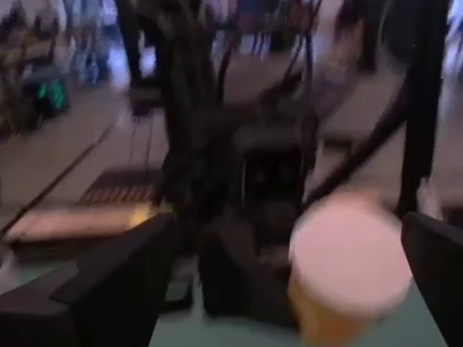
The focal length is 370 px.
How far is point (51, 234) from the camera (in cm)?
64.3
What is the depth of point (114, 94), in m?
4.806
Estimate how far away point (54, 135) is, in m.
3.670
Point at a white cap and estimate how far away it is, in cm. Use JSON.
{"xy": [350, 264], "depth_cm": 12.8}
